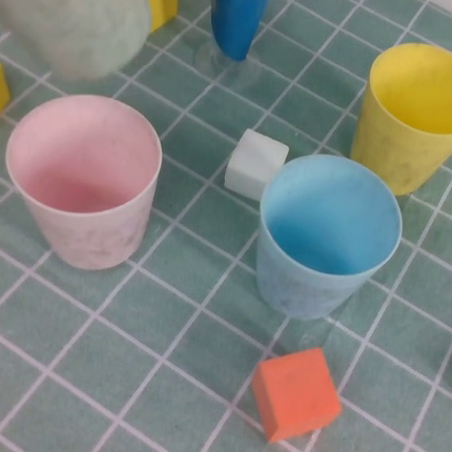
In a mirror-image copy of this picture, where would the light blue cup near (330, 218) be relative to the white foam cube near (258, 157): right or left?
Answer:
left
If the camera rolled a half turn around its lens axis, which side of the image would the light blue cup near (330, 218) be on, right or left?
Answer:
left
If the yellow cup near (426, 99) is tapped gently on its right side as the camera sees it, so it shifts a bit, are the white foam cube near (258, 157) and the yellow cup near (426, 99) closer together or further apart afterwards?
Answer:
closer together
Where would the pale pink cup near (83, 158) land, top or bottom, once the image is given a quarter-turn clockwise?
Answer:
top
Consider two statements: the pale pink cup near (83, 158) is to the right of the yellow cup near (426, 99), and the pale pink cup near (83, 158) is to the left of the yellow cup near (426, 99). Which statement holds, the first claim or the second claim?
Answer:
the second claim
